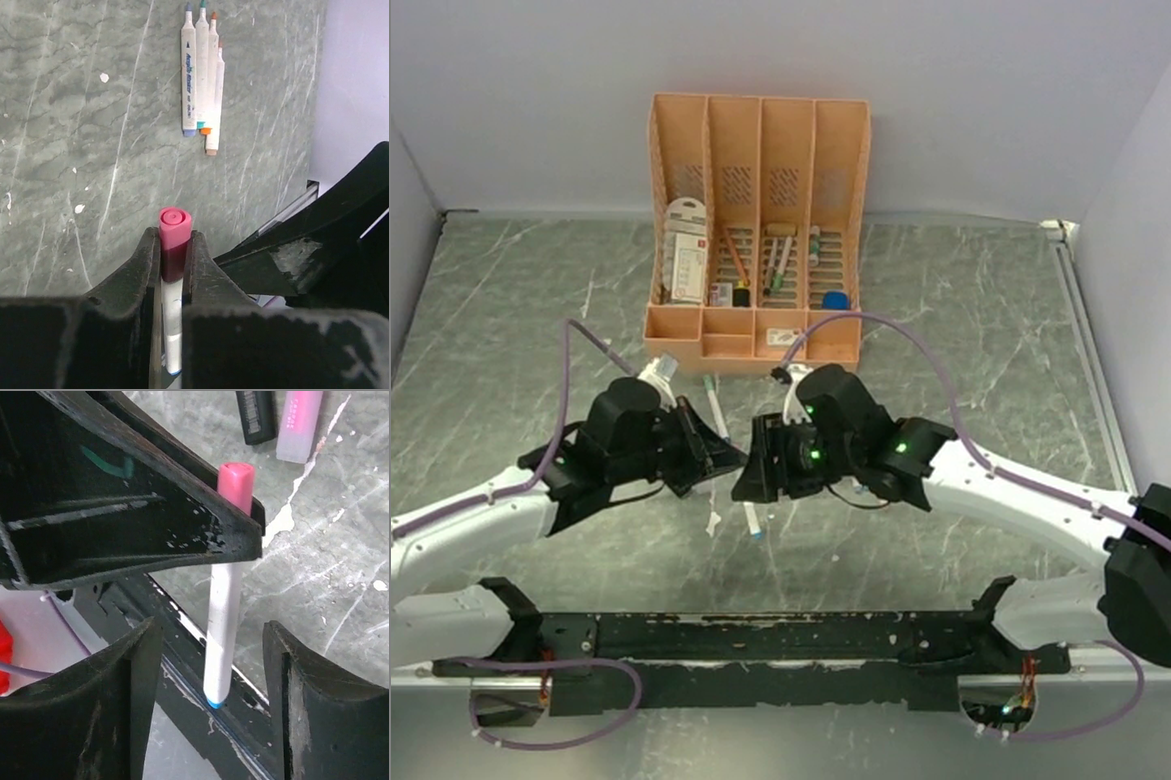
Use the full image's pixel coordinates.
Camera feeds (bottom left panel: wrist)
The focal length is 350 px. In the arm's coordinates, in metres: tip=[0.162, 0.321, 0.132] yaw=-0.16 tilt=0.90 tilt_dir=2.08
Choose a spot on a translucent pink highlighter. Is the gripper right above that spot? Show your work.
Translucent pink highlighter: pixel (301, 422)
Where the gripper would land: (216, 626)
Offset right in the image ≈ -0.016 m (as if seen from straight overhead; perspective puts the point's pixel right of the landing spot)
Offset up in the image ≈ 0.102 m
Image right, in the arm's axes = (cos(yaw), sin(yaw)) = (cos(-0.16), sin(-0.16)) = (0.987, -0.159)
Image up, in the arm's axes = (-sin(yaw), cos(yaw)) = (0.159, 0.987)
Move = offset right × image right + offset up × image up = -0.016 × (0.987, -0.159) + 0.102 × (0.159, 0.987) = (0.000, 0.103) m
Goal = tip + move = (0.162, 0.321) + (0.000, 0.103) = (0.162, 0.424) m
Length of the move = √(0.000² + 0.103²) = 0.103 m
Lined up (within 0.02 m)? 0.103 ≥ 0.02, so no
